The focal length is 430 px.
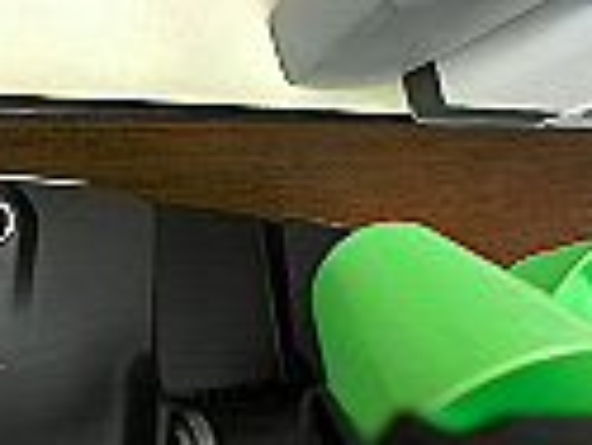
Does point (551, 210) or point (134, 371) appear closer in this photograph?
point (134, 371)

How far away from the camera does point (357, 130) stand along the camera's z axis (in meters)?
1.15

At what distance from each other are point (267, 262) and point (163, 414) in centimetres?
26.5

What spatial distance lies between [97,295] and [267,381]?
0.26 meters

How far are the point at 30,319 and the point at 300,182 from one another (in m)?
0.71

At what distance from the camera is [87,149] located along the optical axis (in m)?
0.76

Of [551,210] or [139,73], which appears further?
[551,210]

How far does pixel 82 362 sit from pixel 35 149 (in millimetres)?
468

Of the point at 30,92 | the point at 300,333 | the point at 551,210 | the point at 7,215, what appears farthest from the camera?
the point at 551,210

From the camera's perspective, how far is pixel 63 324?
0.42m

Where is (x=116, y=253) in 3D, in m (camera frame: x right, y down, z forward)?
(-0.199, 0.034, 0.462)

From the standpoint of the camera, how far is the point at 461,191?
1376 mm

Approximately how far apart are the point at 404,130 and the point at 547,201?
0.77 metres

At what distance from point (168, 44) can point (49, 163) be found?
0.32 meters

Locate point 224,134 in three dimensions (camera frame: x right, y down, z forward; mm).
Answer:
(-156, -191, 929)

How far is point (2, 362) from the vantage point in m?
0.38

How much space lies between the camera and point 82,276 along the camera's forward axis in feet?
1.44

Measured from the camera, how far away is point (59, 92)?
721mm

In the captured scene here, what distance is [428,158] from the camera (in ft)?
4.31

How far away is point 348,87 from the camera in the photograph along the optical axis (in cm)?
98.5

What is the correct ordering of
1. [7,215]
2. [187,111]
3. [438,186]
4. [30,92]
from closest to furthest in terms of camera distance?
1. [7,215]
2. [30,92]
3. [187,111]
4. [438,186]

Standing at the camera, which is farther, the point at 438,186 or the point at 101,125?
the point at 438,186

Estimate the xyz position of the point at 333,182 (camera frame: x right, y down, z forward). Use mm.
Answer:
(93, -101, 1088)
